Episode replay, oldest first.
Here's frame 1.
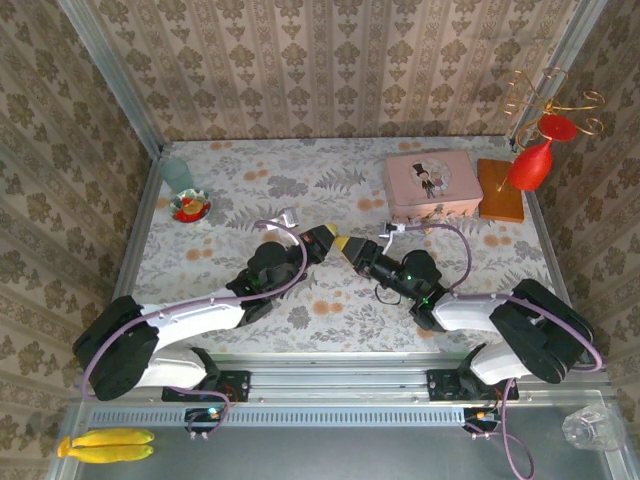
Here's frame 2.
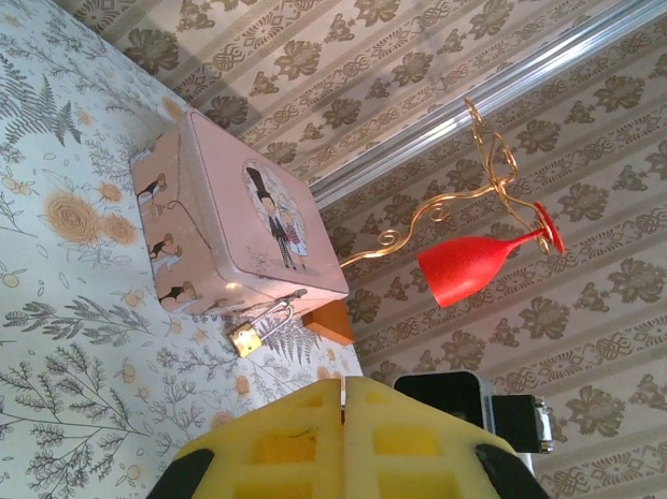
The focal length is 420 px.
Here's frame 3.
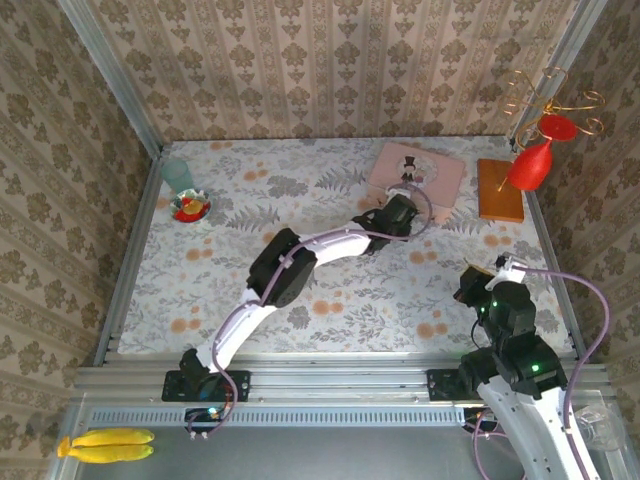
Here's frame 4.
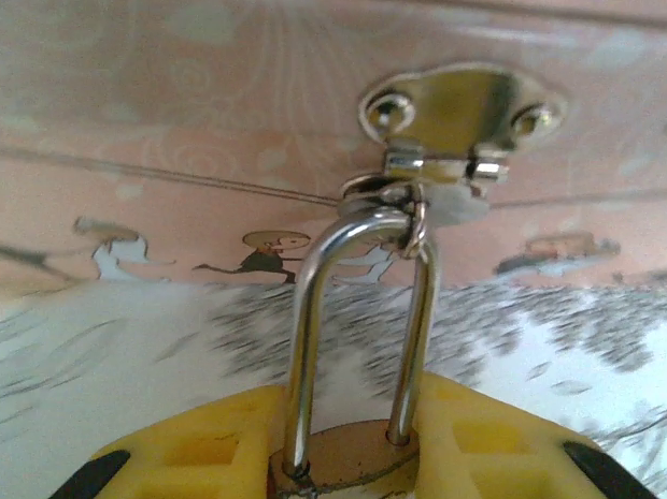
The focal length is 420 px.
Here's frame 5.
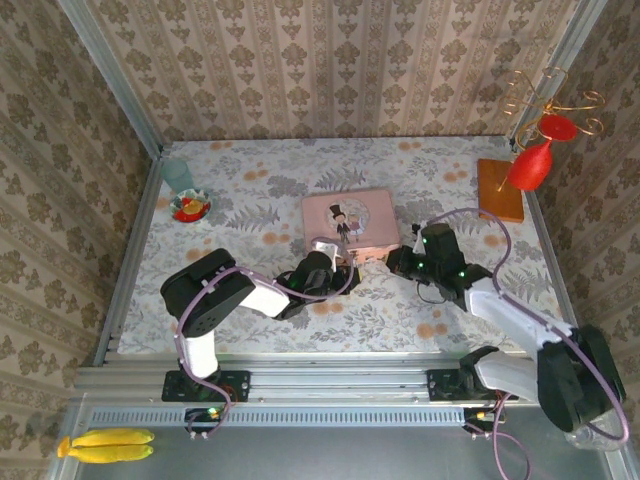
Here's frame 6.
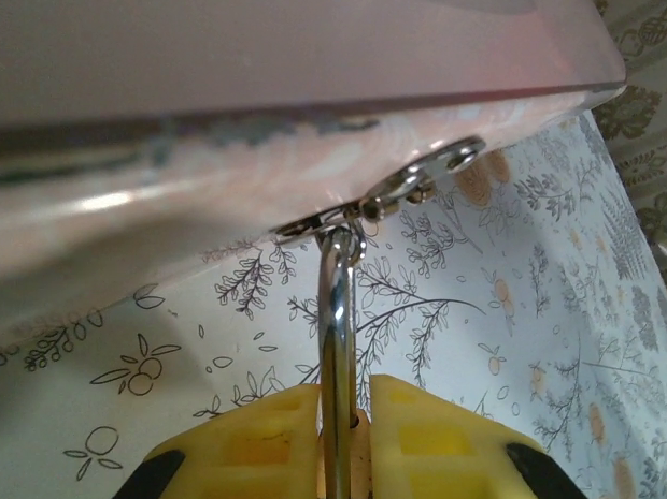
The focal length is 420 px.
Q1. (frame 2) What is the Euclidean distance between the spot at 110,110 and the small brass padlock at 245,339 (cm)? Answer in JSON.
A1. {"value_cm": 27.6}

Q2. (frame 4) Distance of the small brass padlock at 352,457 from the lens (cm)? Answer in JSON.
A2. {"value_cm": 7.8}

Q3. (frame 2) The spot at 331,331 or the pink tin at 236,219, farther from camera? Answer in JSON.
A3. {"value": "spot at 331,331"}

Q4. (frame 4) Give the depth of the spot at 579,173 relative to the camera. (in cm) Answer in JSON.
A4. {"value_cm": 6.7}

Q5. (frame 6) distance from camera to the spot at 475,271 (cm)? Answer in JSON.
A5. {"value_cm": 20.2}

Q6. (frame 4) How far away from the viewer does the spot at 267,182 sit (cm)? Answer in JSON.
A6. {"value_cm": 6.9}

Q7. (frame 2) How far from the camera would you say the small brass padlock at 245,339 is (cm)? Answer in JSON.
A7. {"value_cm": 42.4}

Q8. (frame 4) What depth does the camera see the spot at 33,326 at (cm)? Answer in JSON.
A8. {"value_cm": 10.1}

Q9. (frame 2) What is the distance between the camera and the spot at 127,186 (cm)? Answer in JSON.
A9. {"value_cm": 40.2}

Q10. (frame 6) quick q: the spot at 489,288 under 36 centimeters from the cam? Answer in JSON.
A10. {"value": true}

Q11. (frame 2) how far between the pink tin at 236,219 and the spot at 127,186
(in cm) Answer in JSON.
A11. {"value_cm": 11.8}

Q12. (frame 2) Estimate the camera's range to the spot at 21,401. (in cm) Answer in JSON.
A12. {"value_cm": 24.1}

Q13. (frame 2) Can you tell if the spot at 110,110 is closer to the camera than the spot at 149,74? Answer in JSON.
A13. {"value": true}

